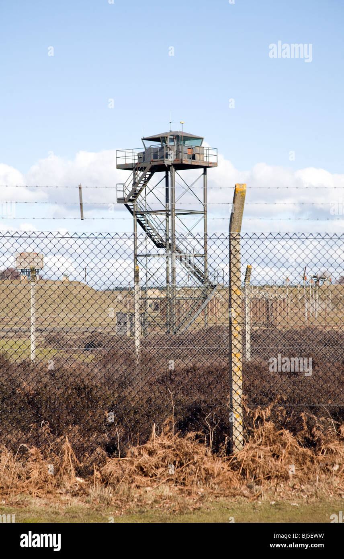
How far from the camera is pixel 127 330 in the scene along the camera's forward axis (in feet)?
37.3

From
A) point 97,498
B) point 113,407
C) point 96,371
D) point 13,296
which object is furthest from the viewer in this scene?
point 13,296

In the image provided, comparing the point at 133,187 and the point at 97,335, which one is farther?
the point at 133,187

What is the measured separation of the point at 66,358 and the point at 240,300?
7.51 m

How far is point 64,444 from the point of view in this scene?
5.27 metres

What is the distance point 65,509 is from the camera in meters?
4.72

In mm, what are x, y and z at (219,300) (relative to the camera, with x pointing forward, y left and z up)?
(7871, -729, -326)

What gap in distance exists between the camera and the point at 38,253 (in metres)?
6.24

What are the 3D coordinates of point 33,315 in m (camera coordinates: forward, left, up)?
(11.88, 3.22, -0.84)

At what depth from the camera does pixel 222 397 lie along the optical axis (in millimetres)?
6348

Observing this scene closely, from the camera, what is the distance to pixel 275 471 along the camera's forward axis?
202 inches

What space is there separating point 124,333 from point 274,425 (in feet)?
32.8

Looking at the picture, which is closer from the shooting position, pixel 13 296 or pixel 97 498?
pixel 97 498

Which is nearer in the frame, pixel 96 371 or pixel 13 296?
pixel 96 371

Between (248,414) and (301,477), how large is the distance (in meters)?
0.84

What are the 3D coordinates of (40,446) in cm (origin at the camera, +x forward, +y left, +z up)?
(541, 140, -177)

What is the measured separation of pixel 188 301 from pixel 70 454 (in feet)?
61.9

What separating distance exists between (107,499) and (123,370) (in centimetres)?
339

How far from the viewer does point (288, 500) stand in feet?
16.0

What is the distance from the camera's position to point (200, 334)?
14297 millimetres

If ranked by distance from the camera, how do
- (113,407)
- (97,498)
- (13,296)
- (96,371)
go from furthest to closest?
(13,296)
(96,371)
(113,407)
(97,498)
